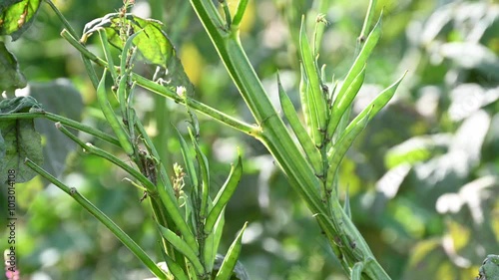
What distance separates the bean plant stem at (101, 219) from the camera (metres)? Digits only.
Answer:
0.71
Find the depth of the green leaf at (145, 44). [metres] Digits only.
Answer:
0.79
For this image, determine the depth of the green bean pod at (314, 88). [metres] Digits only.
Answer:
0.74
